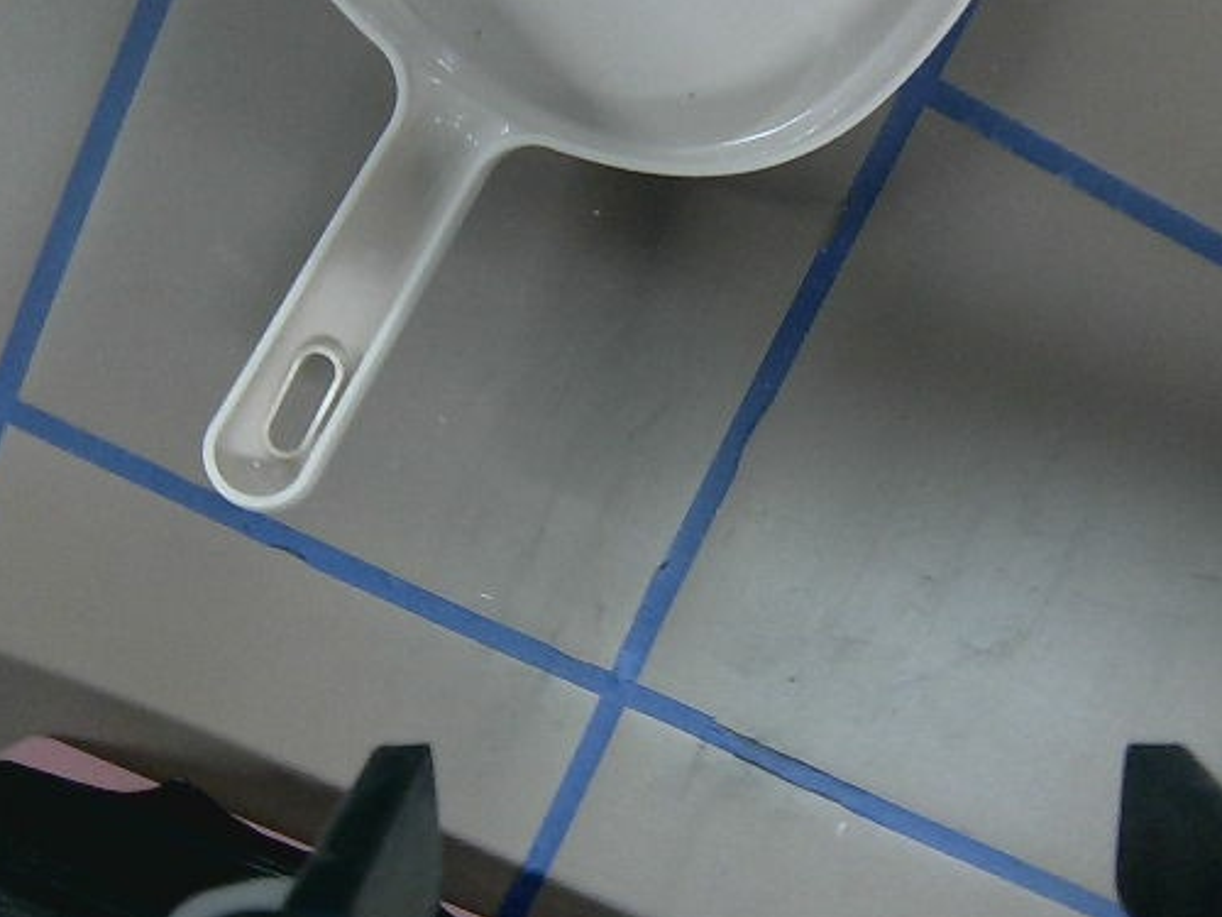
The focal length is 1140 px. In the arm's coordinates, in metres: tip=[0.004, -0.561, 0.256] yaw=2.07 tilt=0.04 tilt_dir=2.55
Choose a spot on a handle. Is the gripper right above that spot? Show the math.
Handle: pixel (289, 409)
Where the gripper would land: (718, 458)
Error right in the picture: about -0.134 m
Error up in the picture: about 0.026 m
Picture right, in the arm's axes = (cos(yaw), sin(yaw)) = (cos(2.07), sin(2.07)) = (-0.479, 0.878)
Picture up, in the arm's axes = (-sin(yaw), cos(yaw)) = (-0.878, -0.479)
Move = error right * picture right + error up * picture up = -0.134 * (-0.479, 0.878) + 0.026 * (-0.878, -0.479) = (0.041, -0.130) m
Target = tip + move = (0.004, -0.561) + (0.041, -0.130) = (0.045, -0.691) m
Length of the move = sqrt(0.041^2 + (-0.130)^2) = 0.136 m
Lined up (within 0.02 m)? 0.136 >= 0.02, so no
